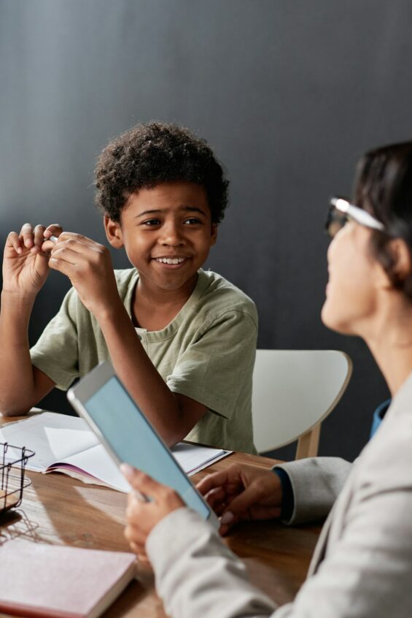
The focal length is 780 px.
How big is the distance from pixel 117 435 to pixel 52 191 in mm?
2253

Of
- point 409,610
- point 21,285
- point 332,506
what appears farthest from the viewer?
point 21,285

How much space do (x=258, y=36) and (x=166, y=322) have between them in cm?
131

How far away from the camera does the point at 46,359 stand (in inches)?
66.3

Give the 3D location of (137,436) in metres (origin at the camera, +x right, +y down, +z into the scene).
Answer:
(-0.08, 0.15, 0.90)

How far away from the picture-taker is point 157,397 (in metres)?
1.38

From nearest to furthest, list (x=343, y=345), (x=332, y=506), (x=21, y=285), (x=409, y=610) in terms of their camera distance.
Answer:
(x=409, y=610)
(x=332, y=506)
(x=21, y=285)
(x=343, y=345)

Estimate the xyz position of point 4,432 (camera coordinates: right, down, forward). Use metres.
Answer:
(-0.36, 0.22, 1.40)

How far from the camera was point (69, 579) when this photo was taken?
0.86m

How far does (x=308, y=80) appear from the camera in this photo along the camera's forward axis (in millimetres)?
2520

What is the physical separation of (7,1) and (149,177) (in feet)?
5.60

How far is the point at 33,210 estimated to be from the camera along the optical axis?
9.88ft

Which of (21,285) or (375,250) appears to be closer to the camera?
(375,250)

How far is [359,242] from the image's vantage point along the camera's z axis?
73 cm

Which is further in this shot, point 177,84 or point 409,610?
point 177,84

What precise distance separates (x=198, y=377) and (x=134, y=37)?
5.61ft

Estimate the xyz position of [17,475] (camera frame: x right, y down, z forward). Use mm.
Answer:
(-289, 256, 1198)

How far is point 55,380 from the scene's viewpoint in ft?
5.48

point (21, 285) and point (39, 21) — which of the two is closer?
point (21, 285)

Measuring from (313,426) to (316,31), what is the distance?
4.40ft

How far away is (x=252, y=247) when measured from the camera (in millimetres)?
2674

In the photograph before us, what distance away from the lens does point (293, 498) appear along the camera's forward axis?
1057 mm

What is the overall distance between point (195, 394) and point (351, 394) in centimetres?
123
